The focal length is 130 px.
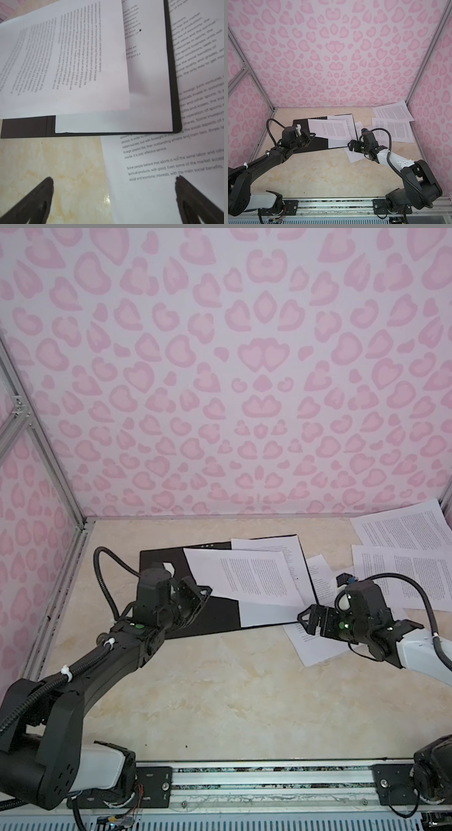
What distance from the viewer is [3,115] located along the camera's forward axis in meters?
0.16

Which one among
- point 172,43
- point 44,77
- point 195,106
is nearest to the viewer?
point 195,106

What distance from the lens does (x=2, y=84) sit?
18.6 centimetres

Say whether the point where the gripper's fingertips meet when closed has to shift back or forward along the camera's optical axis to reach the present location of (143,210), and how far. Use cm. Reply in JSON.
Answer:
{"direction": "forward", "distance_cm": 5.2}

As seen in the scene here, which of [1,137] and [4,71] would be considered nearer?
[4,71]

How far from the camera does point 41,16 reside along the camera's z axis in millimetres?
243

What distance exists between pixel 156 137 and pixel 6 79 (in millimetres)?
228

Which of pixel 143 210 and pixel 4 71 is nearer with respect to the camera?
pixel 143 210

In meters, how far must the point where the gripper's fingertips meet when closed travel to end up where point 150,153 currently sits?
0.07

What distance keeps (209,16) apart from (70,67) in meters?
0.18

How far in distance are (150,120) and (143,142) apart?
2.8 cm

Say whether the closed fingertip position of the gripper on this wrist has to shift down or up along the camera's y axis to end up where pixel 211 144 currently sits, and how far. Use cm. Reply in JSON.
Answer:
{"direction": "up", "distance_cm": 2.1}

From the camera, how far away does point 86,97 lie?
0.15m

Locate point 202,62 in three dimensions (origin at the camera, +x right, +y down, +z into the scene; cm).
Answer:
(9.9, -5.1, 13.7)

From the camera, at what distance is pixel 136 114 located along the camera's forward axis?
16.8 centimetres

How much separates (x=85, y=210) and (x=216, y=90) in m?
0.23

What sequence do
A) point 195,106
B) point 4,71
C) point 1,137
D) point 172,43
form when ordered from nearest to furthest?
1. point 195,106
2. point 172,43
3. point 4,71
4. point 1,137

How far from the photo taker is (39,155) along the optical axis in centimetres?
26.9

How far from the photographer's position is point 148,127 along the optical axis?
156mm

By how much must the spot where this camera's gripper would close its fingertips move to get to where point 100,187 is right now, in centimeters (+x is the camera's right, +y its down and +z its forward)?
(-1.7, 5.1, 8.7)

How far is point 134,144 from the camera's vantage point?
16.4cm

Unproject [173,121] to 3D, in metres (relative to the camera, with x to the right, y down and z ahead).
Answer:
(0.071, 0.010, 0.142)

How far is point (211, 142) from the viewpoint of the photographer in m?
0.12

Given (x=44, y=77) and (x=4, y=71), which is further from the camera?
(x=4, y=71)

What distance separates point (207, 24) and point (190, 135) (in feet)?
0.39

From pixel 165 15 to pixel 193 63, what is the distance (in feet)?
0.25

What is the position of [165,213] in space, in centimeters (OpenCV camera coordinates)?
(5.8, 10.3, 13.4)
